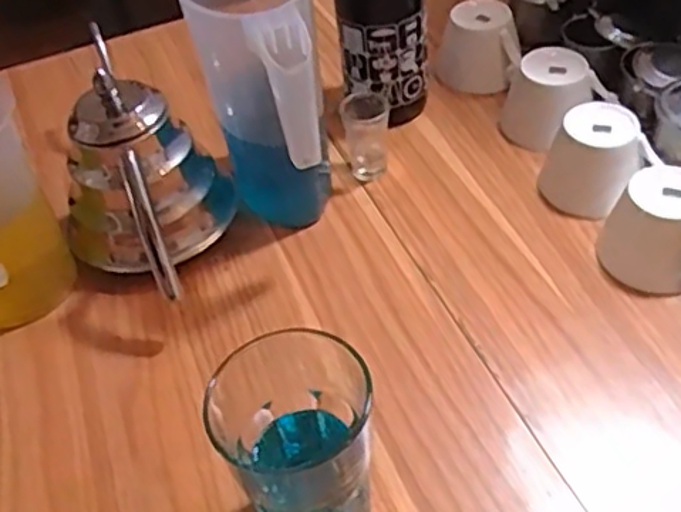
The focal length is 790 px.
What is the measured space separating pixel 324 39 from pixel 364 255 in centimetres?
26.6

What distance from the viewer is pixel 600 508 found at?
489mm

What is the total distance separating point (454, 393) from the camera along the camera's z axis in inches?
21.87

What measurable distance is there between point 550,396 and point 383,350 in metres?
0.123

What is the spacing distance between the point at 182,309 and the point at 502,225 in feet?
0.887

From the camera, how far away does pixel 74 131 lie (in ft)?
1.976

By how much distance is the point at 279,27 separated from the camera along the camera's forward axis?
529 millimetres

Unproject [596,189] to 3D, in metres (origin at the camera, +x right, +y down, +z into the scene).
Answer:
(0.212, -0.055, 0.650)

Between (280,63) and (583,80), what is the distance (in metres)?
0.320

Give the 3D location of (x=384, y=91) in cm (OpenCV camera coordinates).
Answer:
(4.1, -15.4, 74.0)

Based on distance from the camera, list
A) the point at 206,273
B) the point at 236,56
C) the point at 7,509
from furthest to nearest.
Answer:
the point at 206,273 → the point at 236,56 → the point at 7,509

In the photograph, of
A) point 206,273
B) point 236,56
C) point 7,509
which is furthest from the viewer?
point 206,273

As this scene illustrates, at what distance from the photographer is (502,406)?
1.790 feet

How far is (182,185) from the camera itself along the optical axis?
632mm

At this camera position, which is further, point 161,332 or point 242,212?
point 242,212

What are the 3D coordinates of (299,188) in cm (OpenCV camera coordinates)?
(-3.6, -5.9, 69.0)

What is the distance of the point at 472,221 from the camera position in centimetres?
66.5

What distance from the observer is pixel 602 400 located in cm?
53.7

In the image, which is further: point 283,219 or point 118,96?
point 283,219

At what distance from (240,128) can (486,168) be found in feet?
0.737

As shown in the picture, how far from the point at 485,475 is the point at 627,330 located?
0.158m

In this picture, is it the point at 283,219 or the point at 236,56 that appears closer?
the point at 236,56

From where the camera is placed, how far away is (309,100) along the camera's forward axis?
540 mm
